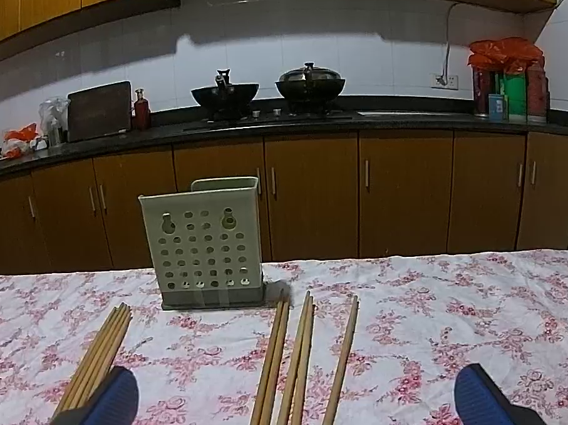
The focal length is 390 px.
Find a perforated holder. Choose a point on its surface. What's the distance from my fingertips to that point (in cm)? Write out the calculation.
Where the fingertips would meet: pixel (300, 369), depth ≈ 12.9 cm
Perforated holder: pixel (204, 235), depth ≈ 42.3 cm
Ahead = object depth - fingertip depth = 42.3 - 12.9 = 29.4 cm
Right of the fingertips ≈ -10.5 cm
Down from the fingertips ≈ -6.8 cm
Total distance = sqrt(ahead^2 + right^2 + down^2) = sqrt(29.4^2 + (-10.5)^2 + (-6.8)^2) = 32.0 cm
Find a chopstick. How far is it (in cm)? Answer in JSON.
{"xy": [350, 329], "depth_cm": 40.6}
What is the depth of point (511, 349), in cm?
34.9
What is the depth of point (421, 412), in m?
0.289
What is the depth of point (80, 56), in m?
1.778
